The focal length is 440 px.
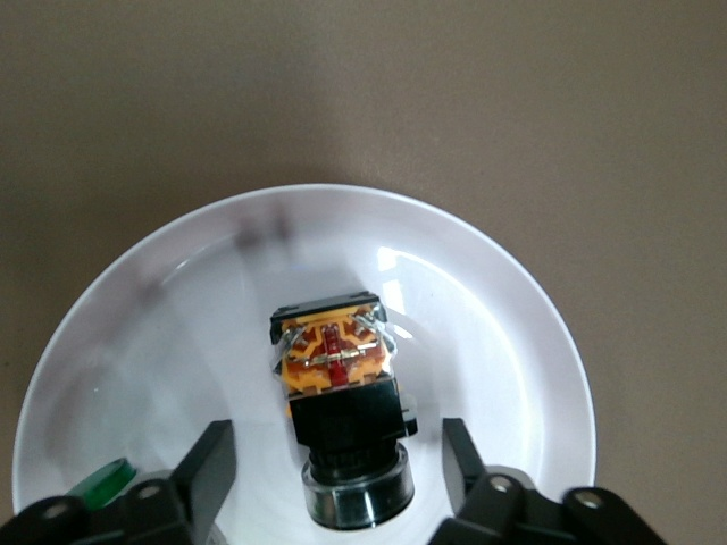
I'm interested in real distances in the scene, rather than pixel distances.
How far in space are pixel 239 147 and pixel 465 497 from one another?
12.7 centimetres

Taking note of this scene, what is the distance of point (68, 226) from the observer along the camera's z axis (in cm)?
14.2

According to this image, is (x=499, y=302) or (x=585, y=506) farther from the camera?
(x=499, y=302)

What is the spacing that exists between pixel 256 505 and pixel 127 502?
0.183ft

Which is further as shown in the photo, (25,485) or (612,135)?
(612,135)

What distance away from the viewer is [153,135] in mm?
143

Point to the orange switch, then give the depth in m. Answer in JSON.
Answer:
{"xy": [337, 380], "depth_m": 0.129}

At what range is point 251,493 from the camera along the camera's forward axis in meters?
0.150

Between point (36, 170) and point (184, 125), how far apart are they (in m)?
0.049

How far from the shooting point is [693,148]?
165 mm

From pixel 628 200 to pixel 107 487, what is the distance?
7.83 inches

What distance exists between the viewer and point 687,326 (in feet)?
0.563

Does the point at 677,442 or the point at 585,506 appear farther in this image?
the point at 677,442

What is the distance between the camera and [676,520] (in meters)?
0.178

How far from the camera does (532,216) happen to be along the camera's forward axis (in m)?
0.160

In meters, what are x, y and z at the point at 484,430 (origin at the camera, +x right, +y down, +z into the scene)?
(0.042, 0.056, 0.157)

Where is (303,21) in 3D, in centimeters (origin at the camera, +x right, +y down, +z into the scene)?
(-2.1, -8.4, 14.5)

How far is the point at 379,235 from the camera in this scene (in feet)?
0.473
